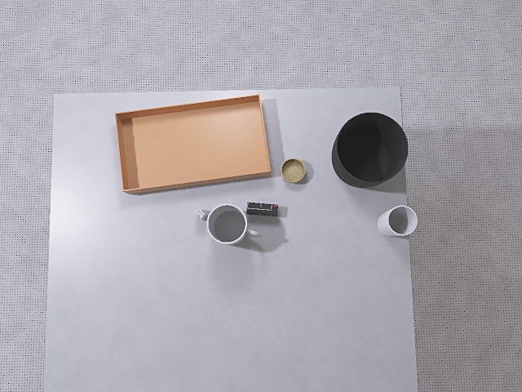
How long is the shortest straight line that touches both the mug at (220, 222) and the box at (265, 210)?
approximately 0.7 cm
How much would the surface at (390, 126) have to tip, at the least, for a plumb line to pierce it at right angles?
approximately 89 degrees
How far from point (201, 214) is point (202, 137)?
approximately 19.9 cm
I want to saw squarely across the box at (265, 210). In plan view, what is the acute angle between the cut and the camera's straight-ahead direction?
approximately 5 degrees
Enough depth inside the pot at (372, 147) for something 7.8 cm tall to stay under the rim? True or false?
true
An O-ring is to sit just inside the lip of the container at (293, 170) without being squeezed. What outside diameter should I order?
approximately 5.3 cm
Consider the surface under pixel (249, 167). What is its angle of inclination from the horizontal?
approximately 0 degrees
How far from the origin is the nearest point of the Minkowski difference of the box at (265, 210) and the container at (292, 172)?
approximately 6.1 cm
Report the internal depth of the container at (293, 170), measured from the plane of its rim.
approximately 2.2 cm
